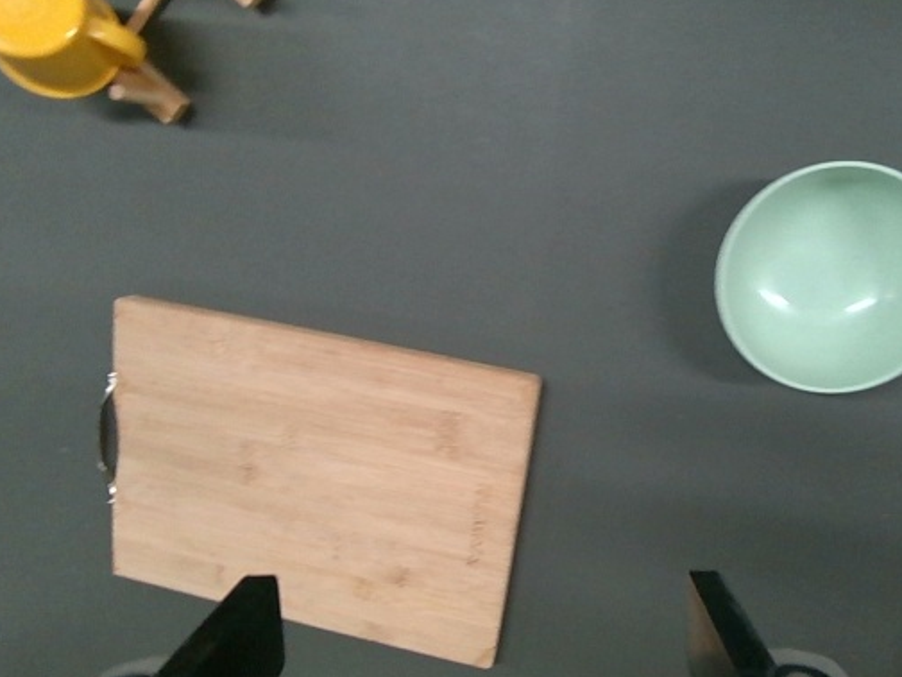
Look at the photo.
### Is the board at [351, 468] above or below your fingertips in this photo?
Above

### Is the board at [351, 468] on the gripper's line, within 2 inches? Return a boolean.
False

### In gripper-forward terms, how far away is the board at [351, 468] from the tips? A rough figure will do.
0.35 meters

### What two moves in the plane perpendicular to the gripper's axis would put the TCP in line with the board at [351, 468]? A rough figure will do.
0.12 meters to the left and 0.05 meters down

